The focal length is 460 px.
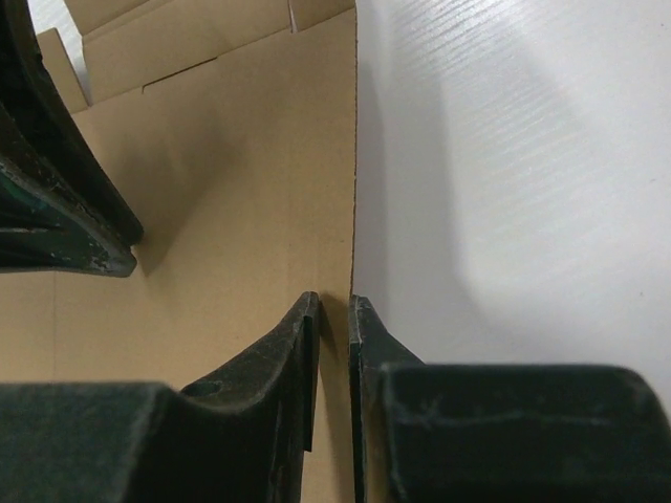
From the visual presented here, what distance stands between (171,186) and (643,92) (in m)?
0.20

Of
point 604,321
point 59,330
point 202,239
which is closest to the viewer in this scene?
point 604,321

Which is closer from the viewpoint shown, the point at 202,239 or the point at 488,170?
the point at 488,170

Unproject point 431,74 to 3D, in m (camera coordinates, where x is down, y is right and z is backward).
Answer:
(-0.076, 0.041, -0.192)

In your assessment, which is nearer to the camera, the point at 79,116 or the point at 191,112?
the point at 191,112

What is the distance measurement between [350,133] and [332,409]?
0.336ft

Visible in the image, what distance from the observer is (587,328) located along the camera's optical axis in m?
0.17

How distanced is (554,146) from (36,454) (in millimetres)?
188

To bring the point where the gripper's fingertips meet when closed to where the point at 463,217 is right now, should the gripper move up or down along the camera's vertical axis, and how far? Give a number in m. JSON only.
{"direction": "up", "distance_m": 0.032}

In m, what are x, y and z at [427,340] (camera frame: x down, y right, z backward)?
(0.037, 0.038, -0.188)

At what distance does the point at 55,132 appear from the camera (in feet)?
0.54

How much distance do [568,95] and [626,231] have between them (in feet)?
0.19

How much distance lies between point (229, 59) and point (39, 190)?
0.10m

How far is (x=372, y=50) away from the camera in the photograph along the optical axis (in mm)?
201

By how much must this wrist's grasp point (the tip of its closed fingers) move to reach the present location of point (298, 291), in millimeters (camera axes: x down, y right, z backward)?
(-2, -15, -31)

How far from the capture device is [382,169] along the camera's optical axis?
0.647 feet

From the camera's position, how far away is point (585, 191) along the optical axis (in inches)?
6.74

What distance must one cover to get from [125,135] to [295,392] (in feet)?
0.60

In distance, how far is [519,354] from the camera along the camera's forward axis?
6.94 inches

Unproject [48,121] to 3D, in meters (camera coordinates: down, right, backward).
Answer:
(-0.046, -0.100, -0.161)

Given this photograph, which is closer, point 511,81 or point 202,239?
point 511,81

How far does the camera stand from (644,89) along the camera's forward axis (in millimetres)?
166

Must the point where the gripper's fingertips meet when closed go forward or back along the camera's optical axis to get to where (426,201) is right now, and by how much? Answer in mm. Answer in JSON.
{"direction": "forward", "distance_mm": 41}

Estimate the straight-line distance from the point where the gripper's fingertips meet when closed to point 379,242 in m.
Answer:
0.06

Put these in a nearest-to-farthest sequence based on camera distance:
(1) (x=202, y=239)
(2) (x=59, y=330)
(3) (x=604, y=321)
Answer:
(3) (x=604, y=321) → (1) (x=202, y=239) → (2) (x=59, y=330)

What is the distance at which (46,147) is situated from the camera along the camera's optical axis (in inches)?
6.54

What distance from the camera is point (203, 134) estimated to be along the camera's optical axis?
20.6 cm
